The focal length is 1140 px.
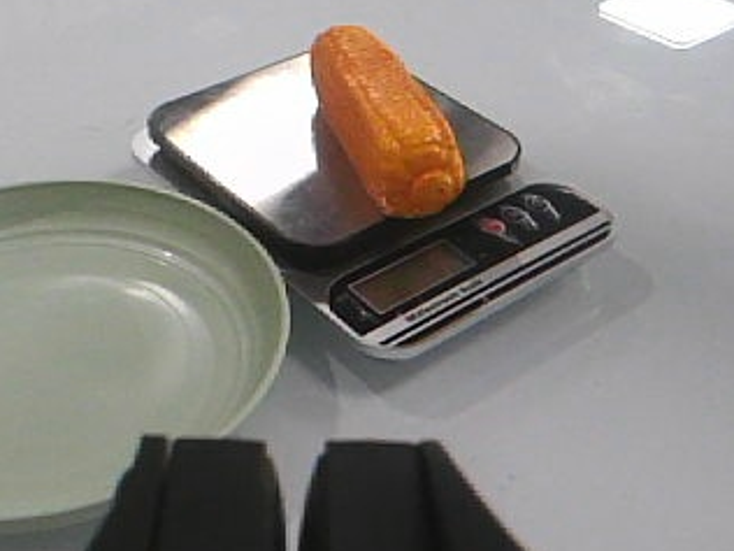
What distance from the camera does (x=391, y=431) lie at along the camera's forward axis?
441mm

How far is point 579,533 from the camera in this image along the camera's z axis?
40.7 cm

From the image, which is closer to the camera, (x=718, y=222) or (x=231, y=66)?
(x=718, y=222)

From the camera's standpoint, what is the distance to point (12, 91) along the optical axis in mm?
635

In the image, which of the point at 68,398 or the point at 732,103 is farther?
the point at 732,103

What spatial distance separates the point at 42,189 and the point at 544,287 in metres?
0.231

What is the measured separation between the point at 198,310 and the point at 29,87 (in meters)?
0.236

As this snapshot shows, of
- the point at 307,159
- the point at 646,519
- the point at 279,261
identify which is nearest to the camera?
the point at 646,519

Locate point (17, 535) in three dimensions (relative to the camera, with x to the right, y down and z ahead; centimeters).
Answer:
(-12.1, 9.0, 39.1)

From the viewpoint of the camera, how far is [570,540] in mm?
405

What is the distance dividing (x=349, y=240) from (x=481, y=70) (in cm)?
23.1

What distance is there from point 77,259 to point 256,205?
8.6 cm

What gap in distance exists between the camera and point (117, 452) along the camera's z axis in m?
0.417

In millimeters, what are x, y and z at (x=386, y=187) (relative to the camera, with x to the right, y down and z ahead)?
(8, -36, 469)

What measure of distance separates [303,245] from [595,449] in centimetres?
14.1

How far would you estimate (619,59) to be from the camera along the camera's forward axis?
0.685 metres

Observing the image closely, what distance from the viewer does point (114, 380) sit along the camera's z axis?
1.466ft

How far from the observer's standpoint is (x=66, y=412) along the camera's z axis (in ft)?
1.417

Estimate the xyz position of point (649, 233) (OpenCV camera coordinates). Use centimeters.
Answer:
(13.3, -2.0, 54.9)

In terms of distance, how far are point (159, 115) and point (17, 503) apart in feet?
0.720

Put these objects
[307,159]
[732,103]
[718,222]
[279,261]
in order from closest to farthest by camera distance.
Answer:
[279,261]
[307,159]
[718,222]
[732,103]

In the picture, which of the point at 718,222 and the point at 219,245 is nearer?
the point at 219,245

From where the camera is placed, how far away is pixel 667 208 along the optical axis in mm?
565
